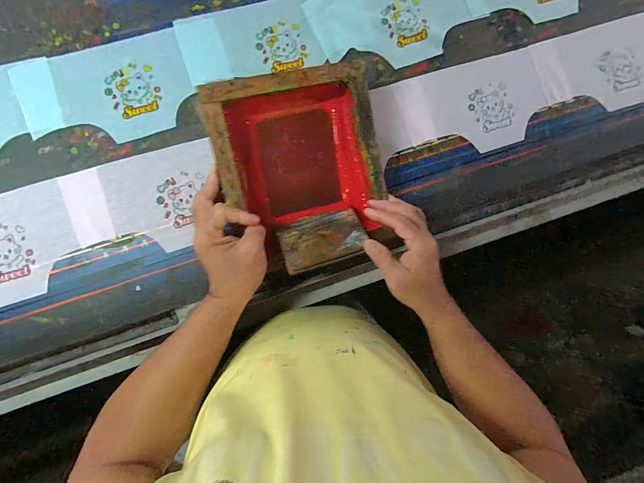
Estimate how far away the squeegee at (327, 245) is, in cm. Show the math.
Edge pixels: (281, 252), (362, 225)
Physical span ≈ 12.2 cm
Apparent span = sqrt((362 - 281)^2 + (252 - 225)^2) = 85 px
Focal length ≈ 310 px
Distance from the camera = focal length * physical span / apparent span = 310 * 12.2 / 85 = 44.5 cm
